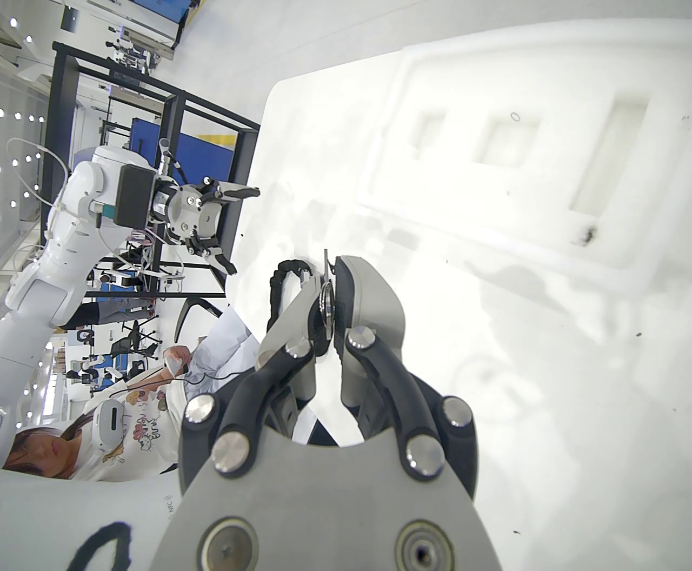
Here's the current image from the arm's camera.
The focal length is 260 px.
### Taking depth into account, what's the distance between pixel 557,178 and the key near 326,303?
23.9 centimetres.

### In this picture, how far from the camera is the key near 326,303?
11.3 centimetres.

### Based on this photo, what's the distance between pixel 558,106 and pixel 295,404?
31.0 centimetres.

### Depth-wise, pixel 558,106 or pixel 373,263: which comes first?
Pixel 558,106.

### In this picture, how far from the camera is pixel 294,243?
53.2 centimetres.

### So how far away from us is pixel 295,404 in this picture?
8.4 centimetres.

